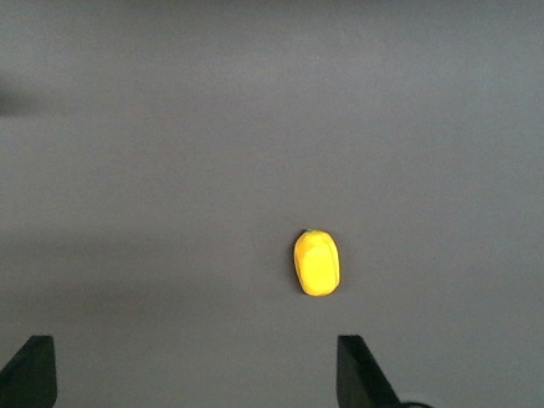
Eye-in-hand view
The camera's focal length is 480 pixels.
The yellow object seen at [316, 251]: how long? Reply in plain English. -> Physically, the yellow object seen at [316, 251] is about 7.7 cm in length.
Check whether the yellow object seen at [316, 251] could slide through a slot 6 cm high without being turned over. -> Yes
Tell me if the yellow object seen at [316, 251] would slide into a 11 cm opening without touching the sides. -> Yes
